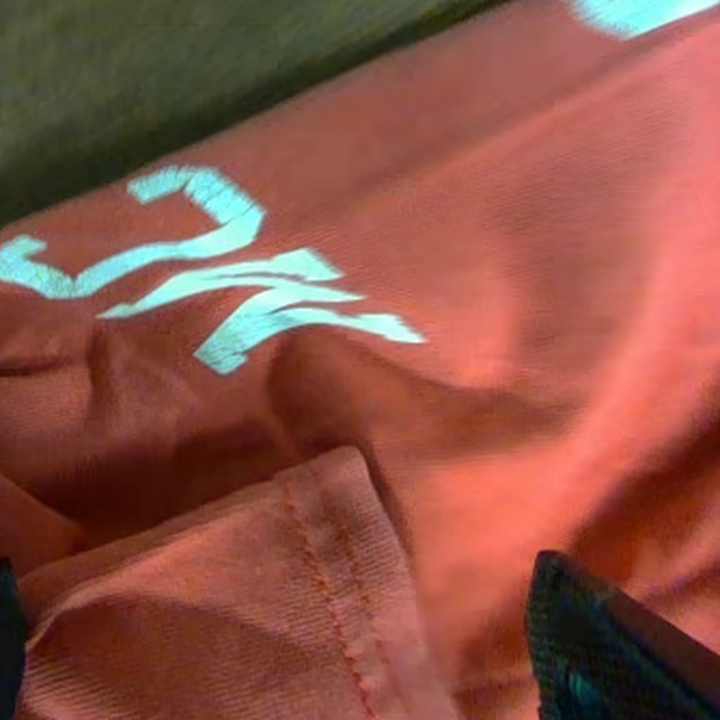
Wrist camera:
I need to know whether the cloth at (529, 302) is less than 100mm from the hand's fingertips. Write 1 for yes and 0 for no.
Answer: 1
